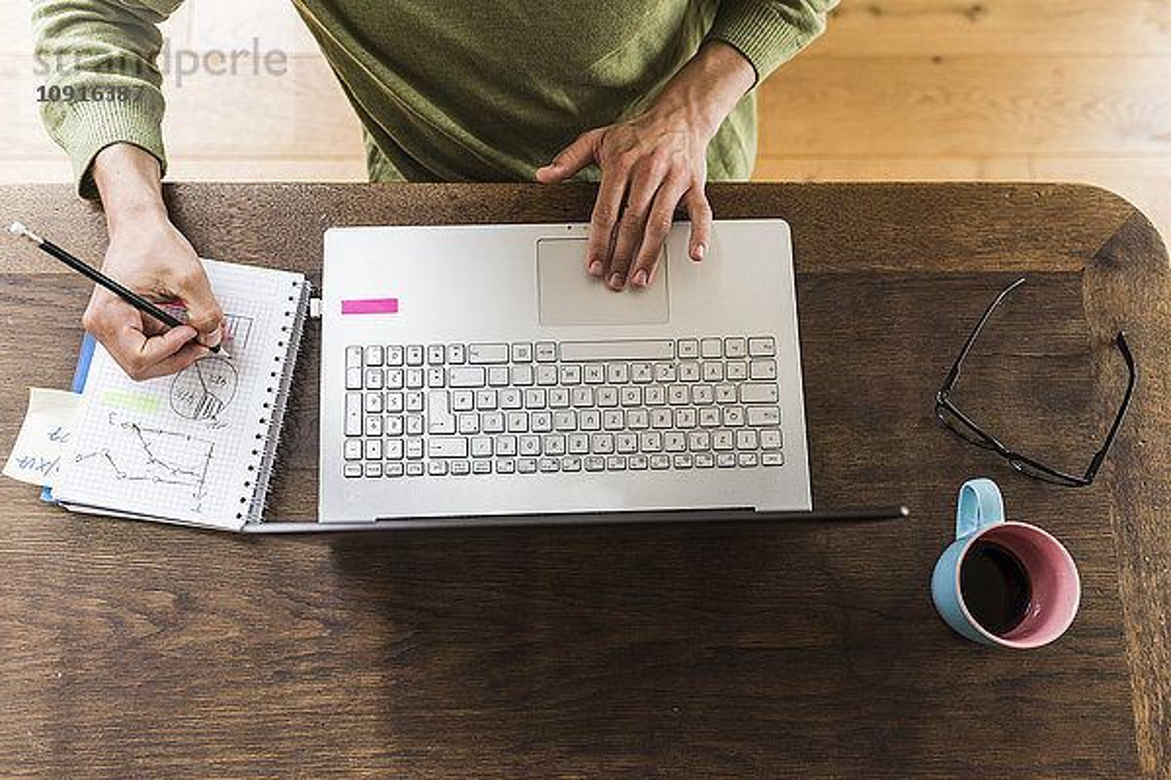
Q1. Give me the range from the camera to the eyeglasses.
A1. The camera is 105.1cm from the eyeglasses.

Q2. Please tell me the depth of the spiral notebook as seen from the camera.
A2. Looks like 103.8cm.

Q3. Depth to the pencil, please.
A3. 98.2cm or so.

